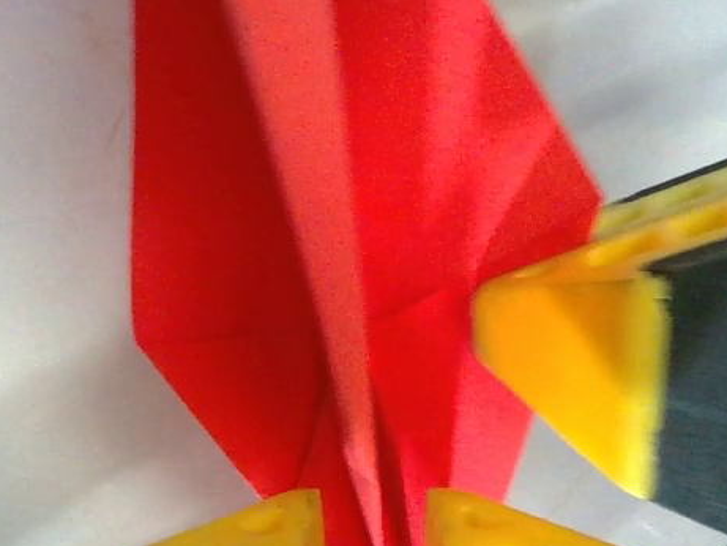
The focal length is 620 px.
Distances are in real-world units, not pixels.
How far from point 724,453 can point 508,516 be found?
1.27 inches

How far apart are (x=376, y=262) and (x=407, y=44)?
43mm

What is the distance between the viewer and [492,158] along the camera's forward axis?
5.33 inches

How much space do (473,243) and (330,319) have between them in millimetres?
36

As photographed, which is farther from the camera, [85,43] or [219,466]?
[219,466]

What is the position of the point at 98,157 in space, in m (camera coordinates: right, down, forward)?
(-0.040, -0.018, 0.094)

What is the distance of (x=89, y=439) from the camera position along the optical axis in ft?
0.328

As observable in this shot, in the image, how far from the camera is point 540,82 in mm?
146

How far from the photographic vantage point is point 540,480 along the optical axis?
17.1cm

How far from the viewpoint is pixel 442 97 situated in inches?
5.04

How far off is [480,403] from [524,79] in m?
0.073

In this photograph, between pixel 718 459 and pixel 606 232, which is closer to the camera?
pixel 718 459

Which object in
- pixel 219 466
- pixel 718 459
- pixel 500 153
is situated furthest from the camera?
pixel 500 153

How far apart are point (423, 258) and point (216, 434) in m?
0.054

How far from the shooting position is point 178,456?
10.9 centimetres

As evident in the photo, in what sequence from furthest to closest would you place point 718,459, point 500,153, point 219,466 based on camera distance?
point 500,153 > point 219,466 > point 718,459

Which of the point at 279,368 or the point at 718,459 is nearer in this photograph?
the point at 718,459

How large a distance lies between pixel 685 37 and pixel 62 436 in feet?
0.607

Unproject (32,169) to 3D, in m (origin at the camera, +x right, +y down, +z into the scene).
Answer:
(-0.048, -0.015, 0.090)

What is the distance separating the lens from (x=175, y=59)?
0.098m

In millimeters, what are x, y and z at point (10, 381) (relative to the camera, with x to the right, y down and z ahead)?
(-53, 16, 92)

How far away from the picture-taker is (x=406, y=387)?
12.9 centimetres

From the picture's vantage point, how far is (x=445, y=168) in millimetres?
130
